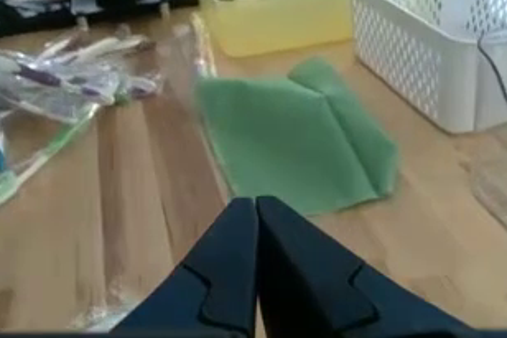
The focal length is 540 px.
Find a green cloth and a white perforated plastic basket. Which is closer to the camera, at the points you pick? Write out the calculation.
Green cloth: pixel (302, 145), depth ≈ 40.9 cm
White perforated plastic basket: pixel (433, 0), depth ≈ 55.8 cm
Compare the depths: 40.9 < 55.8
Answer: green cloth
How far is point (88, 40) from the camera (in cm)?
63.8
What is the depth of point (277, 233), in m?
0.086
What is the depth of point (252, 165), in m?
0.410
